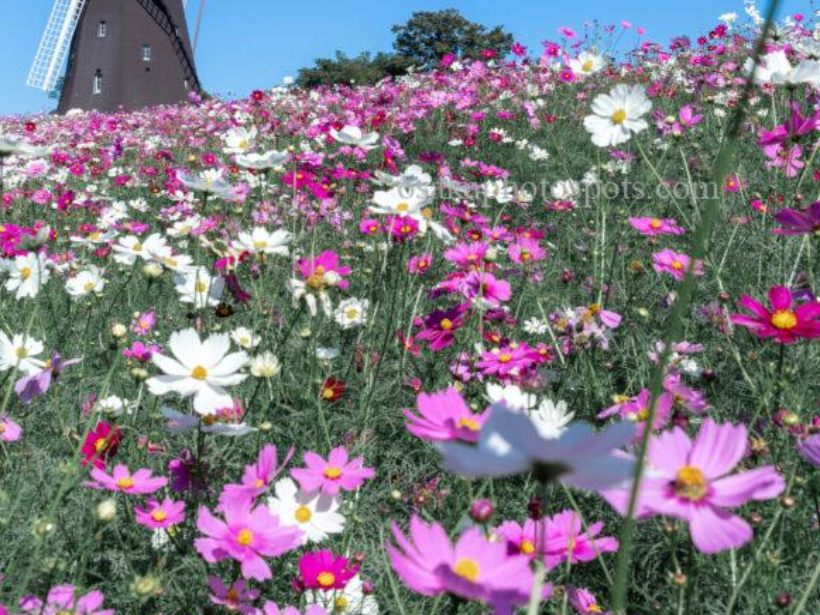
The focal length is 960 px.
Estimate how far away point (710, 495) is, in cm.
44.7
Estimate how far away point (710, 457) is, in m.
0.461
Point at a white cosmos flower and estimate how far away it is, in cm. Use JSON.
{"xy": [544, 452], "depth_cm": 30.6}
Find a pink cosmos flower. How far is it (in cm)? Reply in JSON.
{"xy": [702, 484], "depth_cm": 45.0}
